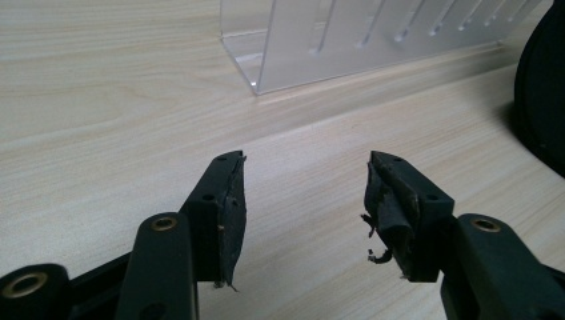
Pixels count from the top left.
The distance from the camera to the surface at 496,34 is 29.4cm.
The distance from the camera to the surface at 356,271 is 14.4cm.
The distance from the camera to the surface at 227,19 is 20.9cm.
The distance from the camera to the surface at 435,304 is 14.3cm.
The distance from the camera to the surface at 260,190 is 15.9cm.
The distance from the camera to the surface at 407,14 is 19.6cm.
